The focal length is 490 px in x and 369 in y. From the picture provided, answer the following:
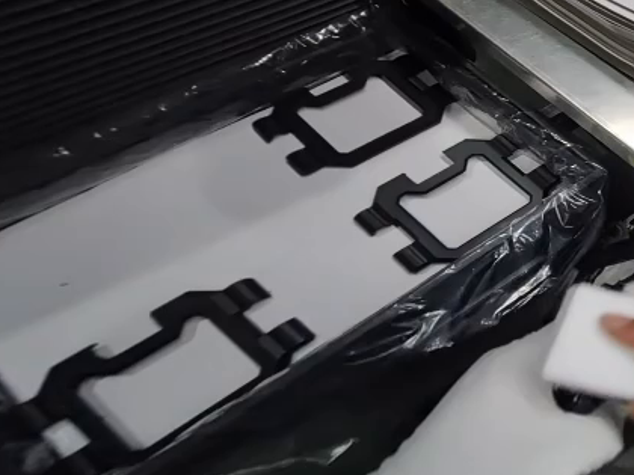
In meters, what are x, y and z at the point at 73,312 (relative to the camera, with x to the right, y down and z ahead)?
(-0.186, 0.077, 0.707)

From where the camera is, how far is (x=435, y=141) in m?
0.585

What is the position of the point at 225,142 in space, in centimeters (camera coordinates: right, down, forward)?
(-9.9, -13.8, 69.8)

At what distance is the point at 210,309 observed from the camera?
0.633 metres

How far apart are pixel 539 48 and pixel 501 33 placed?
0.037 m

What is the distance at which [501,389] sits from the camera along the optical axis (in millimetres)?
257

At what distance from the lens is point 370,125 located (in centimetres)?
62.7

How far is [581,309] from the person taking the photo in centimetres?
21.6

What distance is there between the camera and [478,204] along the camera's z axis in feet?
1.807

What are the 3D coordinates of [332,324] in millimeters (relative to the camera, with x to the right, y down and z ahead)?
(13, 110, 600)

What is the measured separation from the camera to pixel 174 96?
2.080ft

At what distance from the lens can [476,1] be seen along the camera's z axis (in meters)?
0.401

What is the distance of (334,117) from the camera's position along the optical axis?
2.127 ft
